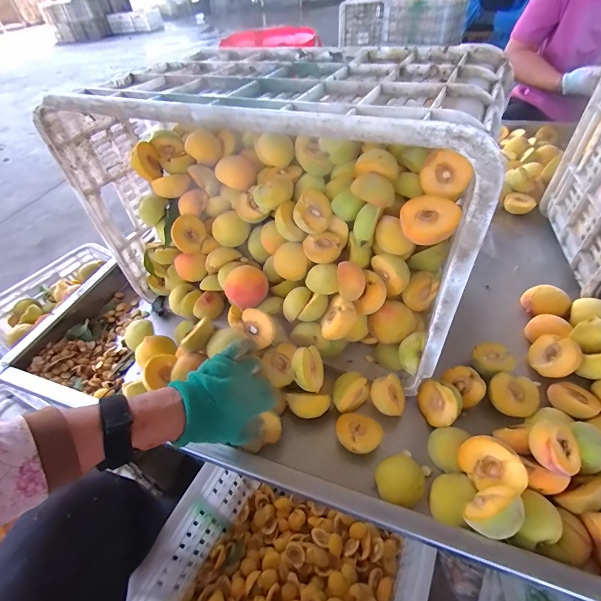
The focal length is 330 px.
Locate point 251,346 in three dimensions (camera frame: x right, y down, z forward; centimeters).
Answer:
(-6.4, 6.0, 43.8)

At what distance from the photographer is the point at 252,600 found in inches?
23.10

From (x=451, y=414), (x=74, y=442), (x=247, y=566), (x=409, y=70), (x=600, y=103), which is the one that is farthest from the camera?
(x=247, y=566)

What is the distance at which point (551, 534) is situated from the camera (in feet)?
1.07

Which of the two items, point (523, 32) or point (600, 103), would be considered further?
point (523, 32)

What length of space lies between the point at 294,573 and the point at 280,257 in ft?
1.87

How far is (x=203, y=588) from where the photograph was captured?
60.0cm

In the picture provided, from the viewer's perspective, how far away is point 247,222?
1.765ft

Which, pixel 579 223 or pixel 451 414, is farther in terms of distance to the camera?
pixel 579 223

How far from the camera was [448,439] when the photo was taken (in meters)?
0.42

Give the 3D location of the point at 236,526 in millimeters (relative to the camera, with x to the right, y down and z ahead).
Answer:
(-133, 473, 699)

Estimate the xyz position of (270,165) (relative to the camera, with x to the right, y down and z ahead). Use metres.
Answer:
(-0.048, -0.217, 0.537)

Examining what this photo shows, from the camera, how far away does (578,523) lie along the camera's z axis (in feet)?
1.14

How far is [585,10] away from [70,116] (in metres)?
1.41

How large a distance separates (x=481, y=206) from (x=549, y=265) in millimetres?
504

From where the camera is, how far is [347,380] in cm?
44.2

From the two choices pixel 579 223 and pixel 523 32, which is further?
pixel 523 32

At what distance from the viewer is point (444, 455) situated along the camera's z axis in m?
0.41

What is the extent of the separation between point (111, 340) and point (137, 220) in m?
0.22

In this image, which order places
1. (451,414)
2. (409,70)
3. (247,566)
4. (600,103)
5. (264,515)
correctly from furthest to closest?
(264,515) > (247,566) > (600,103) > (451,414) > (409,70)

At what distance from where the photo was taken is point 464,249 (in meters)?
0.28

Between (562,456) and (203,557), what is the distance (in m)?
0.62

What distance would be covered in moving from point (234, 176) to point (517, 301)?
1.761 feet
